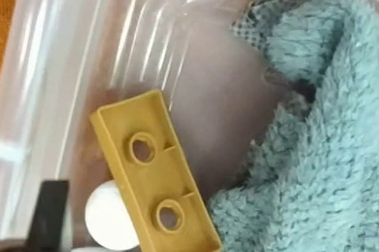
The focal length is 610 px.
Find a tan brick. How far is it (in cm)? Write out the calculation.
Pixel: (159, 181)
Edges: (121, 199), (190, 172)
Span in the image = √((190 - 121)² + (199 - 172)²) = 74 px
Physical span ≈ 3.8 cm
Depth = focal length · physical span / span in the image = 610 · 3.8 / 74 = 31.3 cm
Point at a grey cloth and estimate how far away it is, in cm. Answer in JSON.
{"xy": [332, 168], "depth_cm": 27.5}
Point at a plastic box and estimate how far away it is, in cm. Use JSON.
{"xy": [42, 70], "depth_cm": 19.6}
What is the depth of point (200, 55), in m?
0.326
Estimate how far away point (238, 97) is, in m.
0.330
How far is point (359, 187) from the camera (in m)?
0.282
